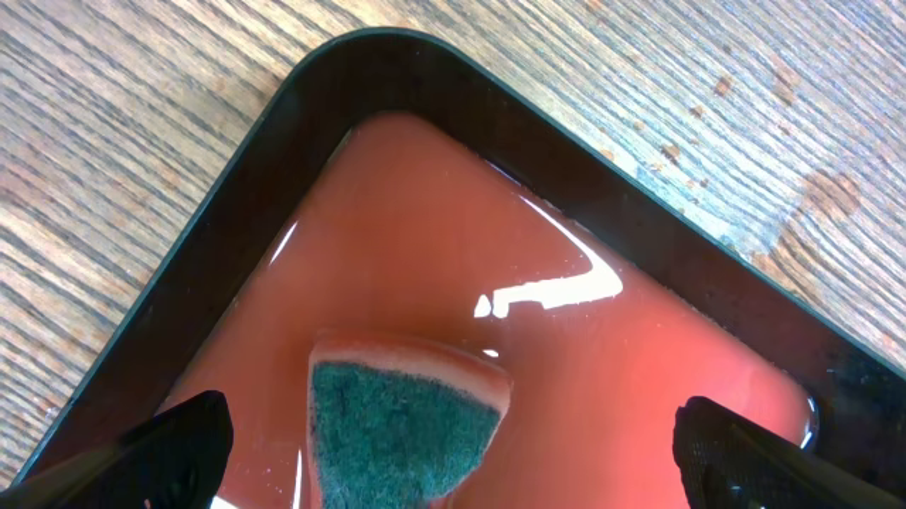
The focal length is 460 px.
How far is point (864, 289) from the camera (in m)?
0.150
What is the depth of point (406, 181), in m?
0.131
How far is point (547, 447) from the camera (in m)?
0.138
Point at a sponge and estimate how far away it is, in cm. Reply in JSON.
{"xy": [406, 398], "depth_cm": 10.8}
